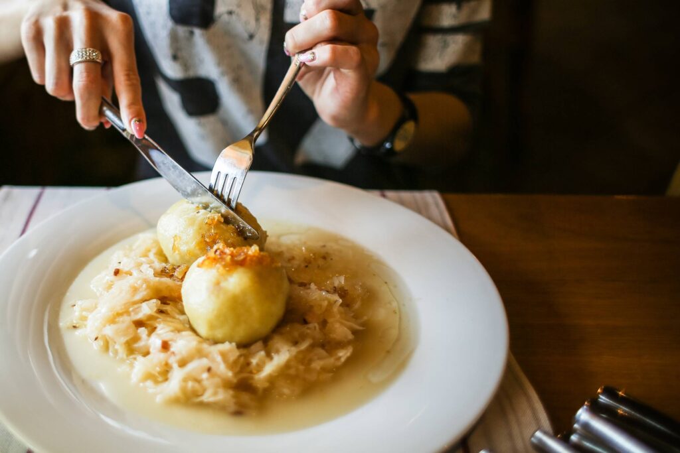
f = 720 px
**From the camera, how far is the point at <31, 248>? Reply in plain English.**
The scene depth at the point at <31, 248> is 436 mm.

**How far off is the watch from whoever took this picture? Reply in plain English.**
From where the picture was taken, the watch is about 612 mm away.

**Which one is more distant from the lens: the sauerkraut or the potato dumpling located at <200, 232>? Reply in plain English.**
Of the sauerkraut and the potato dumpling located at <200, 232>, the one with the larger depth is the potato dumpling.

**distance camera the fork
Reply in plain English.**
From where the picture was taken, the fork is about 445 mm away.

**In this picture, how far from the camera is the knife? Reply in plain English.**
From the lens, the knife is about 443 mm away.

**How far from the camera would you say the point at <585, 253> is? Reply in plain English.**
From the viewpoint of this photo, the point at <585, 253> is 497 mm away.

